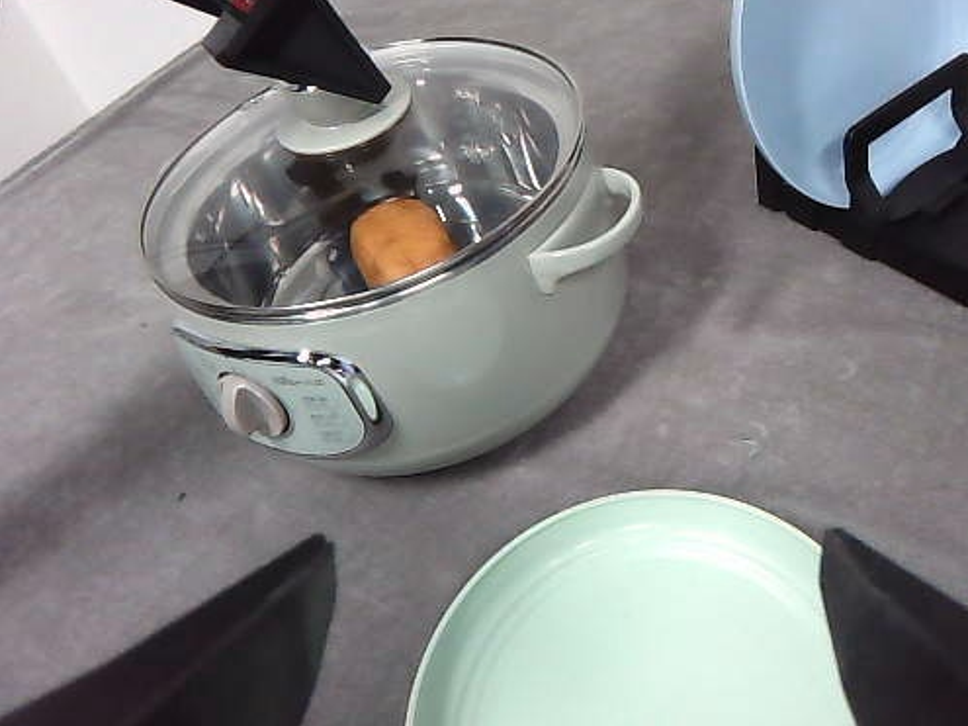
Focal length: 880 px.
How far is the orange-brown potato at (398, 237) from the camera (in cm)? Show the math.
Real size ~ 5.1 cm
Endpoints: (355, 256), (439, 219)
Apparent size = sqrt((439 - 355)**2 + (256 - 219)**2) = 92 px
Distance from the camera = focal length * real size / apparent size = 880 * 5.1 / 92 = 48.8 cm
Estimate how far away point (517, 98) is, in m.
0.51
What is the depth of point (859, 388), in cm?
47.0
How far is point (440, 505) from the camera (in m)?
0.47
